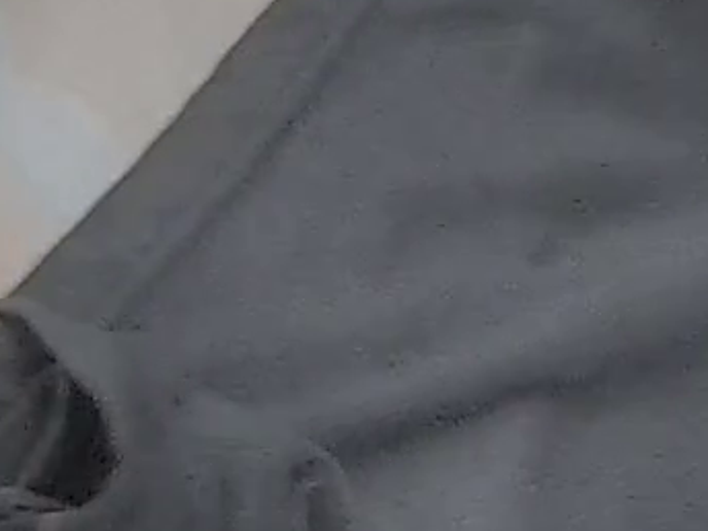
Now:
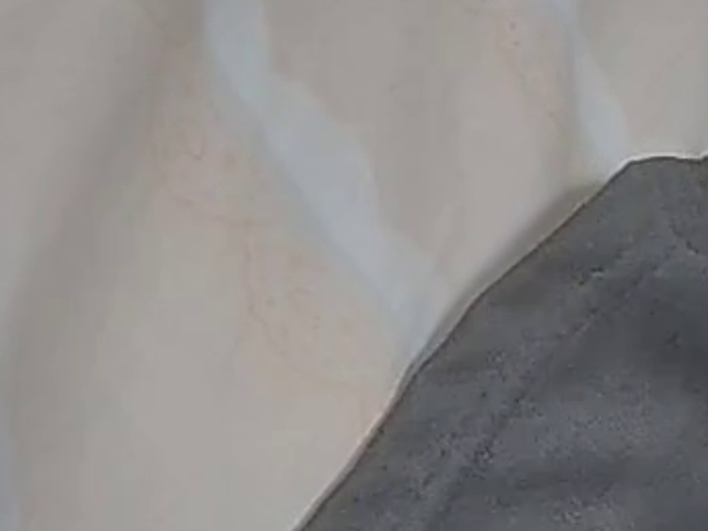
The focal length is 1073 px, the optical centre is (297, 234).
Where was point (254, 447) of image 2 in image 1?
out of view
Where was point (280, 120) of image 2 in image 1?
out of view
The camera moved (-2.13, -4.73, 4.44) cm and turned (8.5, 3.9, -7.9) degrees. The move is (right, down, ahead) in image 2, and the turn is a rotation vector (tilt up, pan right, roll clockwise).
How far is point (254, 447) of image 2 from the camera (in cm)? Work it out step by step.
In image 1: out of view, so can't triangulate
Depth ≈ 14.2 cm
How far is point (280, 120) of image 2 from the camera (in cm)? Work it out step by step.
In image 1: out of view, so can't triangulate
Depth ≈ 16.1 cm
